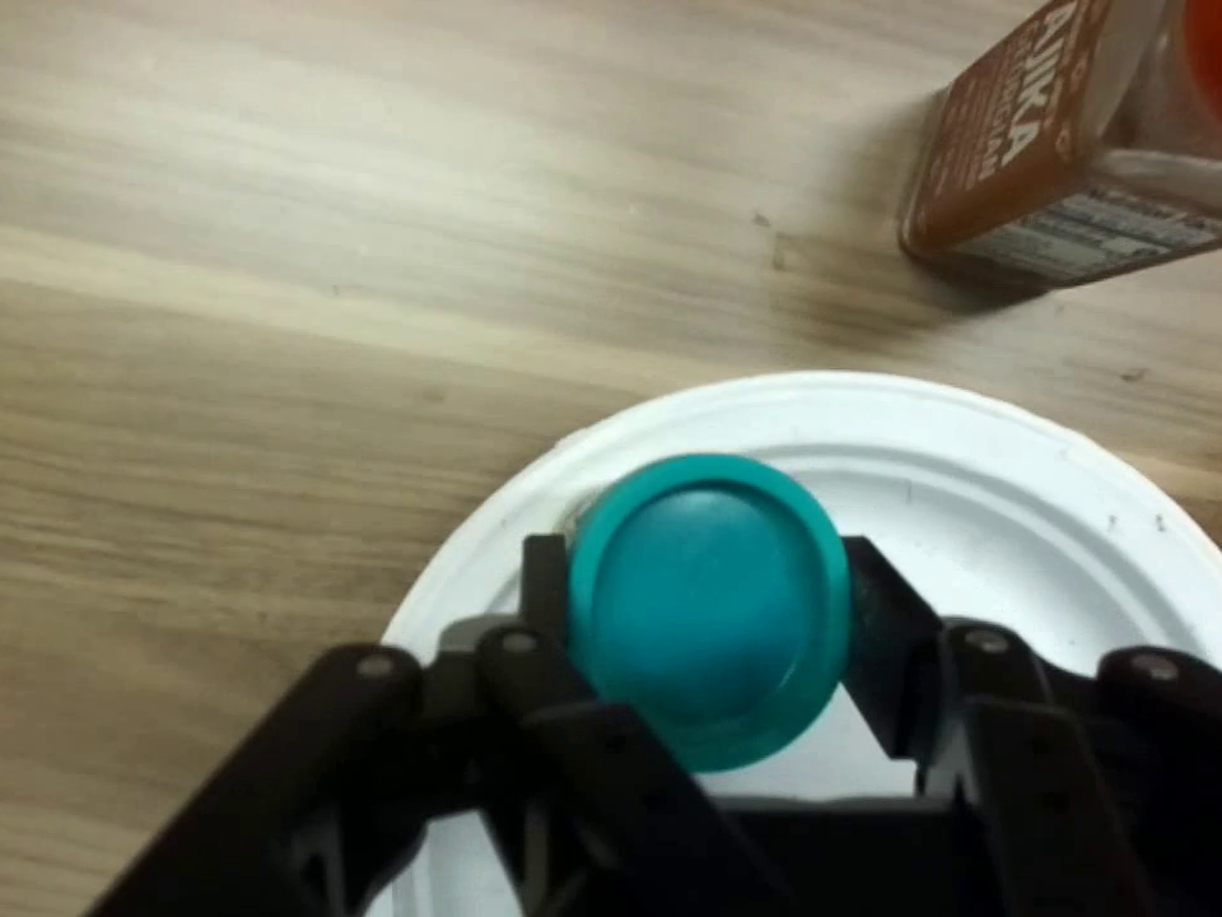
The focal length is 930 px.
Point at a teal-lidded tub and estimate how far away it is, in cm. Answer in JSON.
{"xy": [709, 656], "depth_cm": 15.5}
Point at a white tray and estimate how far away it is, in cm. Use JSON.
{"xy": [1059, 549], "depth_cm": 20.3}
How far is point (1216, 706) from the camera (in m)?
0.109
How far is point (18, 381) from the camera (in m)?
0.221
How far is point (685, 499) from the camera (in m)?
0.157
